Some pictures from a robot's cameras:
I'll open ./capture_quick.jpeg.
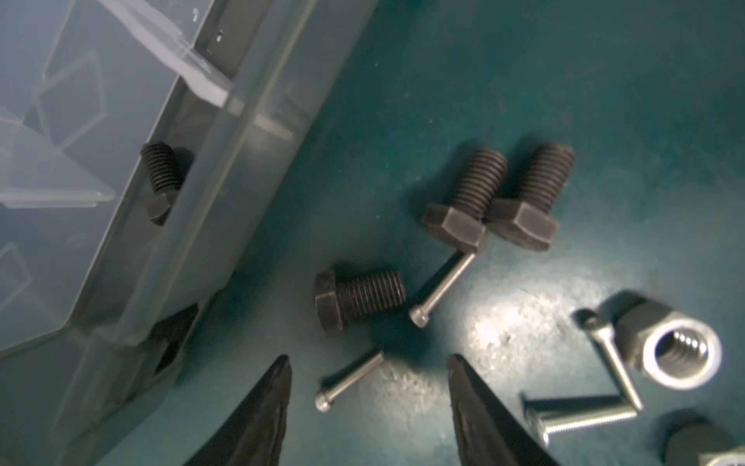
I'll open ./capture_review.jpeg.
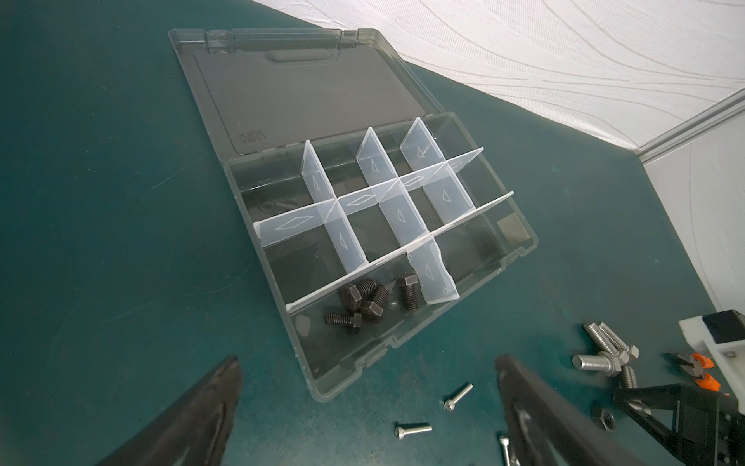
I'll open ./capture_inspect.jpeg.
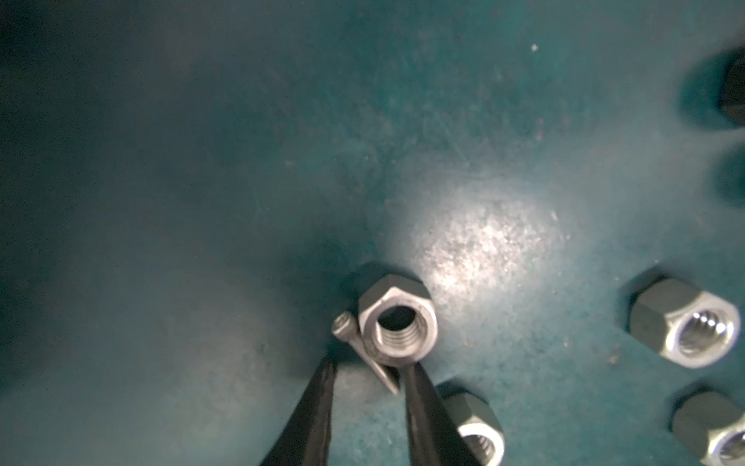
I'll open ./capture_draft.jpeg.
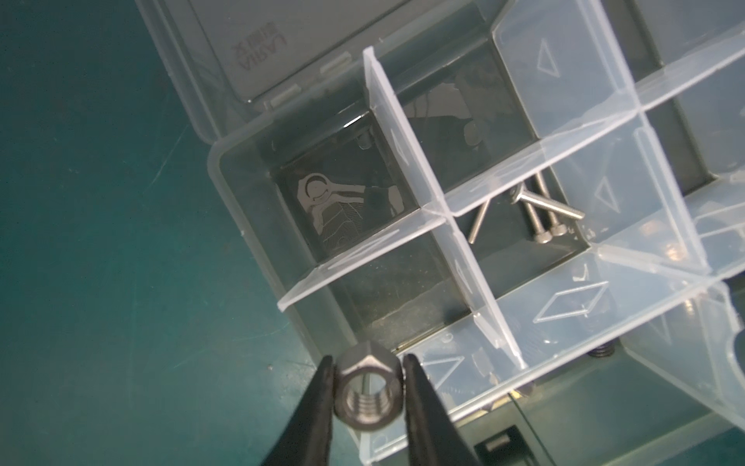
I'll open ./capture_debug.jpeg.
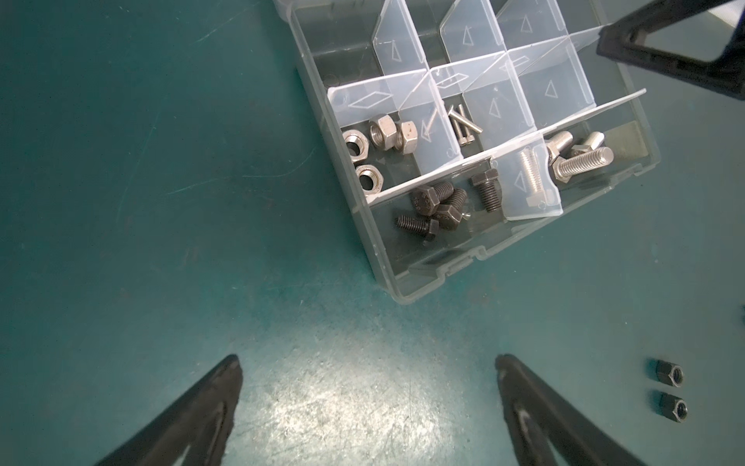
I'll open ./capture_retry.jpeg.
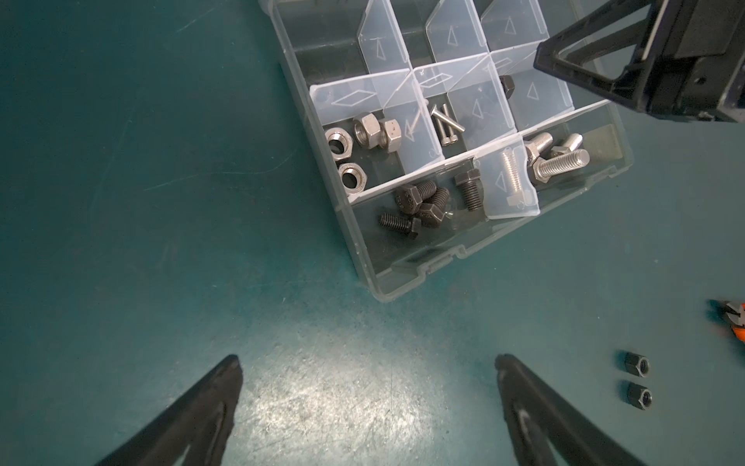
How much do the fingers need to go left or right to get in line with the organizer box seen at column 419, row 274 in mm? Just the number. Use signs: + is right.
36
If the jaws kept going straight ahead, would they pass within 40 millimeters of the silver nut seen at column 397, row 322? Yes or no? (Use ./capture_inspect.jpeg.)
Yes.
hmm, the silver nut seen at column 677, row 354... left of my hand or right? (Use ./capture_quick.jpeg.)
right
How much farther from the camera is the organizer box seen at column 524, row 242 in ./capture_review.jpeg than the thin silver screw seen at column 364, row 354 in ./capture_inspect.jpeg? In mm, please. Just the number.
226
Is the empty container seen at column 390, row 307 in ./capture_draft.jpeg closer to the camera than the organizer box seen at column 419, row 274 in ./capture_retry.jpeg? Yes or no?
Yes.
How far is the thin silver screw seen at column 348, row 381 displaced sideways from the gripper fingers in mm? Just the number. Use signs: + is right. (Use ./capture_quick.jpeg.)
-8
